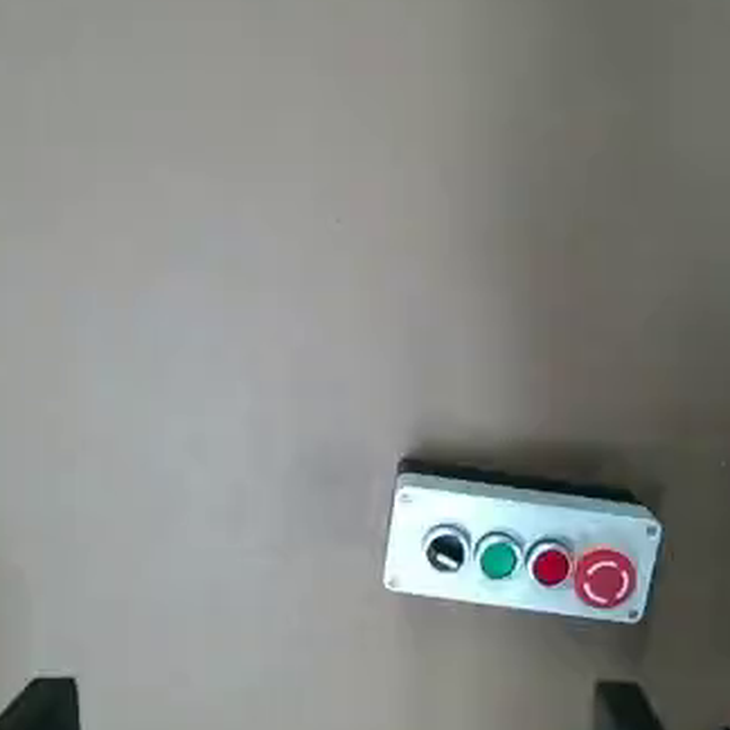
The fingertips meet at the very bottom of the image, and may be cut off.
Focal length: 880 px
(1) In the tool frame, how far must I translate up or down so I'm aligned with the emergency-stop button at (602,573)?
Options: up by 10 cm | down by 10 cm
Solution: down by 10 cm
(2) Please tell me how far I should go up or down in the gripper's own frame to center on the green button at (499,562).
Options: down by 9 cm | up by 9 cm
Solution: down by 9 cm
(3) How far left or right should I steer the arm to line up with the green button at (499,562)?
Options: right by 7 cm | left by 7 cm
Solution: right by 7 cm
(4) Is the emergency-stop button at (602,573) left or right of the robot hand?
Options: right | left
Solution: right
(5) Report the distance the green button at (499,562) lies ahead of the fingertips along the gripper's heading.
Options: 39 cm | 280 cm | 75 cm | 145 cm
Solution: 39 cm
